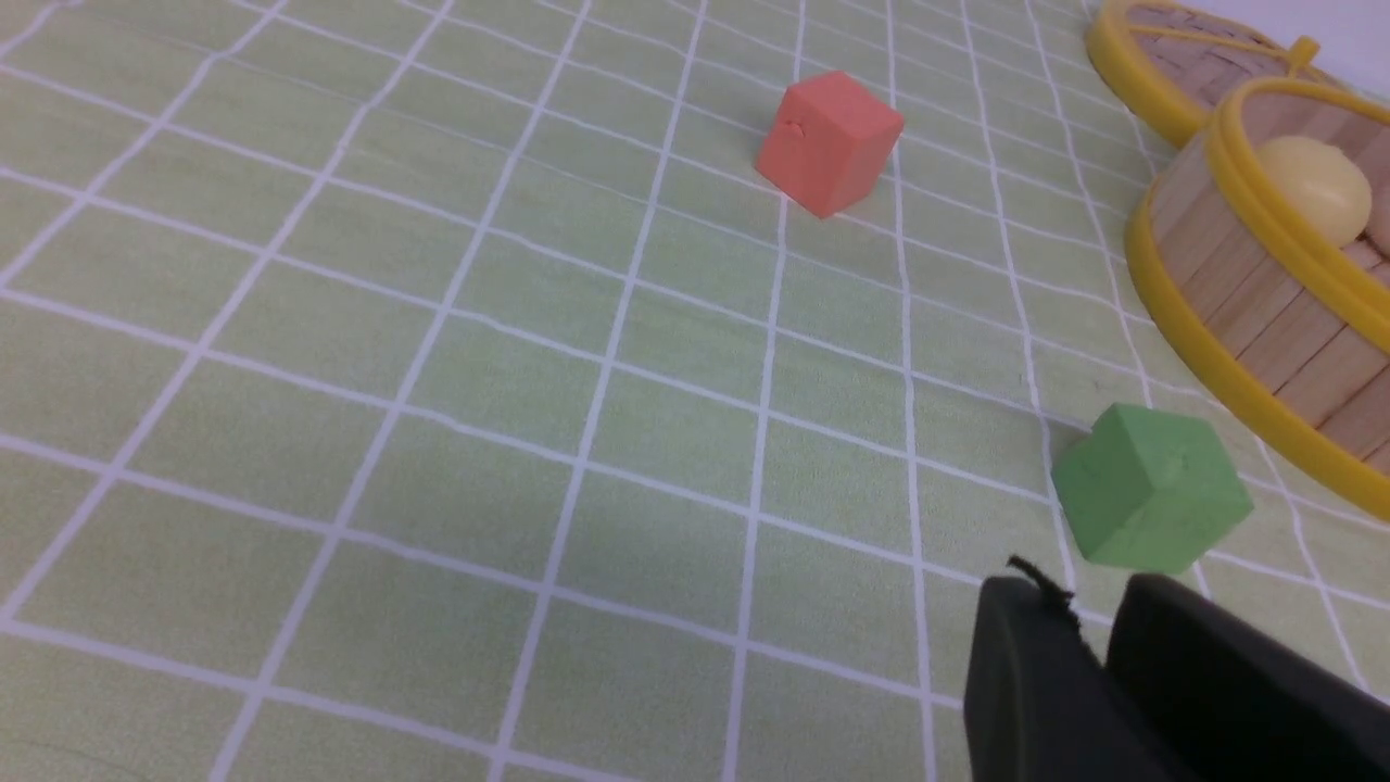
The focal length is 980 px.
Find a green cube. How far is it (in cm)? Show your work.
Position in the image: (1148, 502)
Endpoints: (1077, 545), (1215, 432)
Size in pixels = √((1215 − 1077)² + (545 − 432)²) = 178 px
True size ≈ 5.2 cm
Distance from the camera = focal length × true size / size in pixels = 980 × 5.2 / 178 = 28.6 cm
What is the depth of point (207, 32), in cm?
32.3
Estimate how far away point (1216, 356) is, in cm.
37.1
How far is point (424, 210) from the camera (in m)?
0.299
